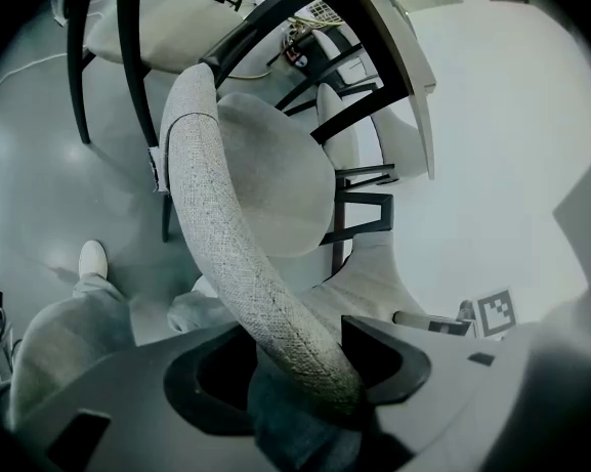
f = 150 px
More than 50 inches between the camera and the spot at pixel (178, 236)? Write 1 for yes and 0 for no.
0
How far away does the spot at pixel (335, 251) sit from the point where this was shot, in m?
1.293 meters
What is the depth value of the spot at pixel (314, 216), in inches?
17.6 inches
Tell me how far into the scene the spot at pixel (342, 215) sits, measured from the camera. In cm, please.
127.9 centimeters
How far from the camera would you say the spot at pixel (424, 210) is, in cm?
84.4 centimeters
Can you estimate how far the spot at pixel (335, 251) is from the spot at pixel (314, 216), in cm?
91.1 centimeters
